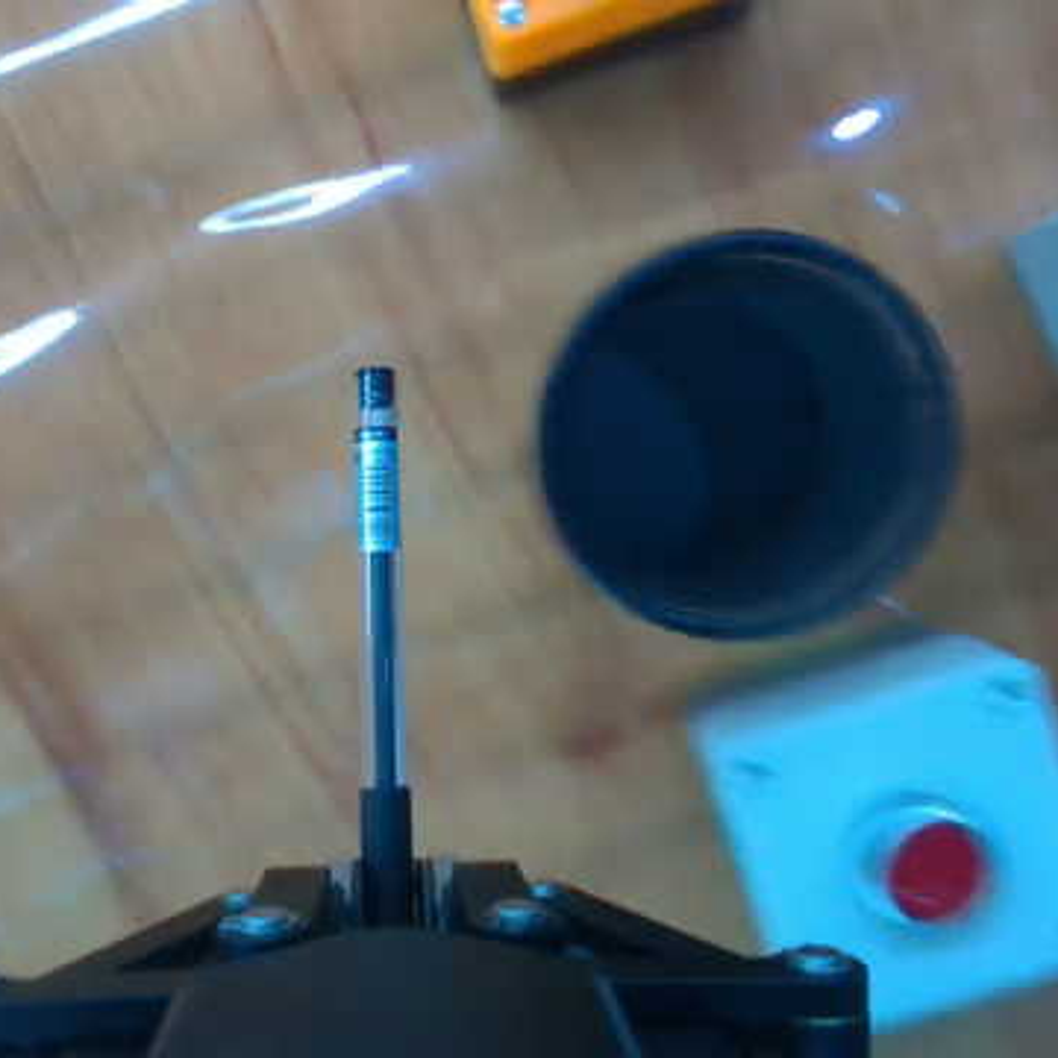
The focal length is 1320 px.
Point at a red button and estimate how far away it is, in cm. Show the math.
Position in the image: (938, 868)
Edges: (936, 824), (936, 921)
Size in pixels = 921 − 824 = 97 px
Actual size ≈ 2.2 cm
Depth = focal length × actual size ÷ size in pixels = 1320 × 2.2 ÷ 97 = 29.9 cm
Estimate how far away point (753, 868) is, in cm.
31.0
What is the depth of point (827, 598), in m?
0.294
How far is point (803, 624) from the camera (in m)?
0.292
